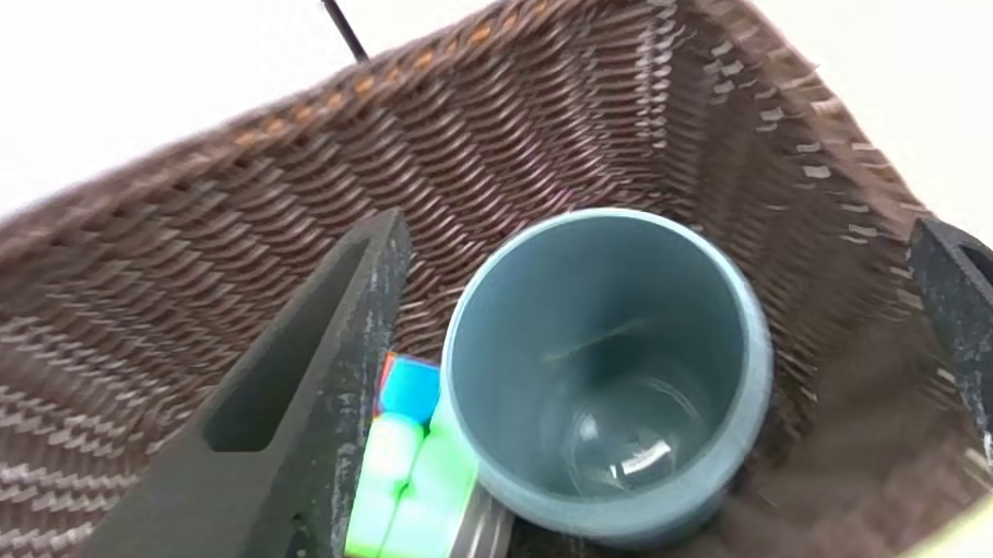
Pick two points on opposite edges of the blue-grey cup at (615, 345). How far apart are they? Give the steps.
Real span ≈ 7.8 cm
Endpoints: (551, 529), (661, 217)
Apparent span = √((661 - 551)² + (529 - 217)²) = 331 px
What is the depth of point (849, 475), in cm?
18.0
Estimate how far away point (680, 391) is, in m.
0.250
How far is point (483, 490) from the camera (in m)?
0.195
